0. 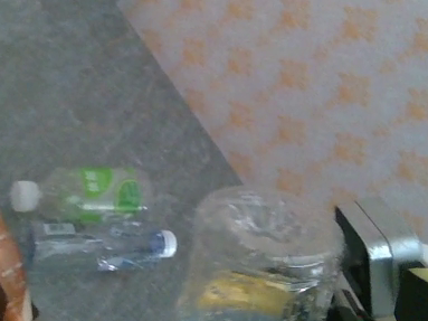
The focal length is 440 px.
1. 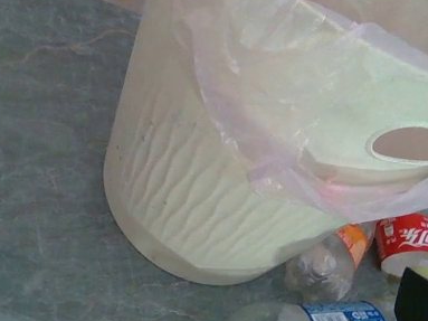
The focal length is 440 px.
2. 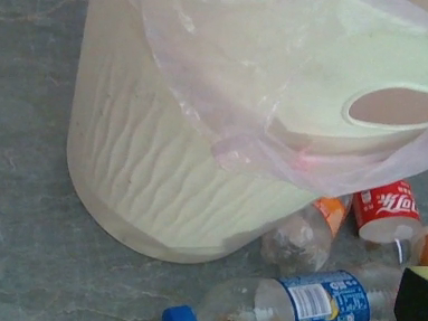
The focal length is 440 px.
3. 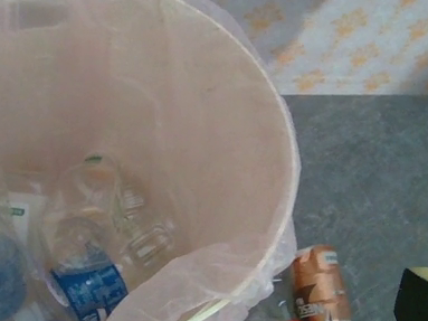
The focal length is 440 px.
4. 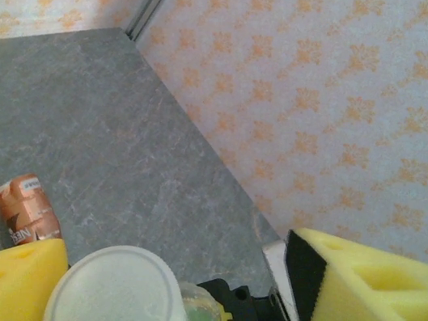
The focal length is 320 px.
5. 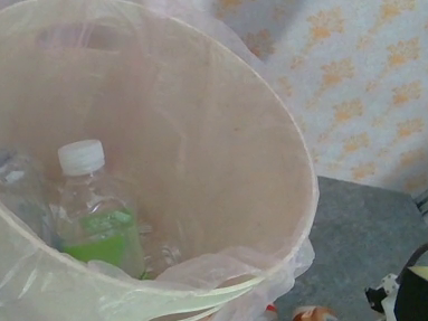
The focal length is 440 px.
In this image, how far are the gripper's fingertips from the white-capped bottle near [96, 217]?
0.234 meters

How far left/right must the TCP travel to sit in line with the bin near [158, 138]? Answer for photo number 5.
0.023 meters to the left

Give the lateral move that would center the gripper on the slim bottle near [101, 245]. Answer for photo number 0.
0.082 meters to the left

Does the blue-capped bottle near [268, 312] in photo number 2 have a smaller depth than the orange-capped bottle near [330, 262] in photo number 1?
yes

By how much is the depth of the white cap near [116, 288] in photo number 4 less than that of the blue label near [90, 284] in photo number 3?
0.282 meters

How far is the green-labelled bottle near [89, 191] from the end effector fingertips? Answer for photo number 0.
0.402 meters

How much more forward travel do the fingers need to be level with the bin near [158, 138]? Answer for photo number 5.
0.346 meters

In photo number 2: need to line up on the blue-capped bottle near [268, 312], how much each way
0.071 meters to the right; 0.207 meters down

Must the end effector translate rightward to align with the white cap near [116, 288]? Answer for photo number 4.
no

